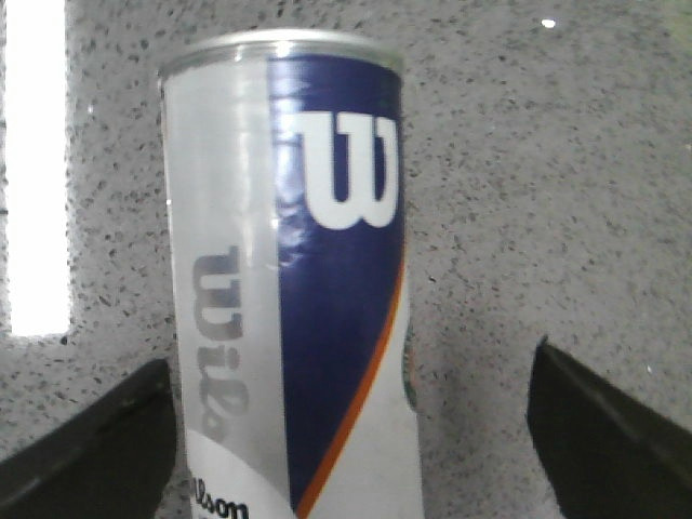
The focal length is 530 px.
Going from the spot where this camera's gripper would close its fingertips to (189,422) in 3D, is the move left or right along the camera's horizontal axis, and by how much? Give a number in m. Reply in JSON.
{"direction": "left", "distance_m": 0.038}

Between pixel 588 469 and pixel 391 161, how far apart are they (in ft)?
0.240

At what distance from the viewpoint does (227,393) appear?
11.6 centimetres

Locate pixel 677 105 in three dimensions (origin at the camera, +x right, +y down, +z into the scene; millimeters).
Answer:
(171, -72, 273)

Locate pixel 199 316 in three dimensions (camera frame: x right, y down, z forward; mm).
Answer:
(-32, 15, 118)

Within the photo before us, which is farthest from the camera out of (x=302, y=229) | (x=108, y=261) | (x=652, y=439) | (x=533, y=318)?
(x=533, y=318)

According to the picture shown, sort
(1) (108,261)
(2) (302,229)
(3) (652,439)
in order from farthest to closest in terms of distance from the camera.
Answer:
(1) (108,261)
(2) (302,229)
(3) (652,439)

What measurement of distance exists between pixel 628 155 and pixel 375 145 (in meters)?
0.198

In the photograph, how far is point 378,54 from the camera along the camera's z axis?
12.4 centimetres

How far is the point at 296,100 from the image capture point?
0.366 feet

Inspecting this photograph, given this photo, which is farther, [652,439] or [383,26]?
[383,26]

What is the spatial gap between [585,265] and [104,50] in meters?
0.225

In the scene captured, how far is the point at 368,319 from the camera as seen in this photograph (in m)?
0.119

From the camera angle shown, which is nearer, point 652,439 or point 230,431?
point 652,439

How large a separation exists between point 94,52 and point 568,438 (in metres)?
0.186

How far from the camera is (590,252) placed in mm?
258

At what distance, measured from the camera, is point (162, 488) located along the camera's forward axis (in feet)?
0.346

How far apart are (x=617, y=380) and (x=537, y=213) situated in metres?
0.094

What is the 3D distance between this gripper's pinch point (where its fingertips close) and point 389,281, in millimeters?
26

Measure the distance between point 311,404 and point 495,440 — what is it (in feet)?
0.514

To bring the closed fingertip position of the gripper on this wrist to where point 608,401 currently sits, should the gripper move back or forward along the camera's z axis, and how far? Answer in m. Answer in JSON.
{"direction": "back", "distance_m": 0.028}

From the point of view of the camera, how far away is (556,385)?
101 millimetres

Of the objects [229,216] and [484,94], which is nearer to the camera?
[229,216]

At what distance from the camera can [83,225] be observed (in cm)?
18.7

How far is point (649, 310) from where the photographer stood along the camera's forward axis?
27.0 centimetres

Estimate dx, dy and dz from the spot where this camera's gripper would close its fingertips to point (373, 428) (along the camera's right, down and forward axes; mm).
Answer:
(4, 9, 5)

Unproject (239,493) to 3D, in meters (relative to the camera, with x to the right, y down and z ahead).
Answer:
(-0.022, 0.054, 0.116)
